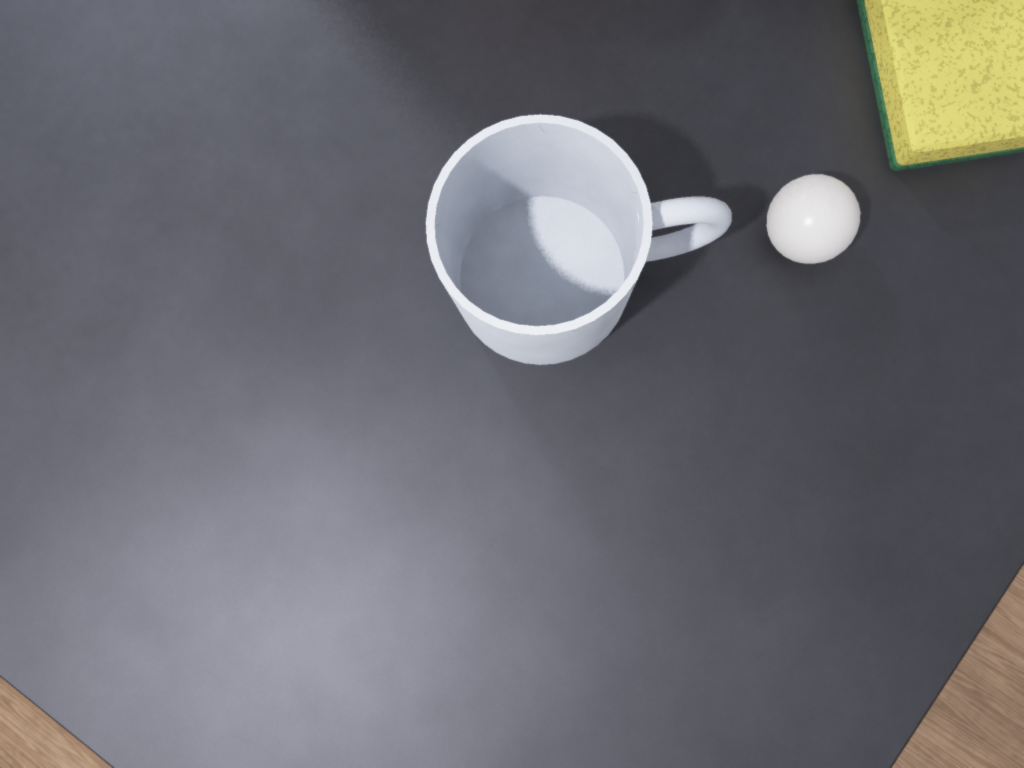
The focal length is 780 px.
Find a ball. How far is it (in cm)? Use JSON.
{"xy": [813, 219], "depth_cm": 32.2}
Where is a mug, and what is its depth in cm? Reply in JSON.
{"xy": [551, 235], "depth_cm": 36.0}
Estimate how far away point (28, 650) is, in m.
0.357
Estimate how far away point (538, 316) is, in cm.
35.6
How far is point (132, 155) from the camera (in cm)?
38.0
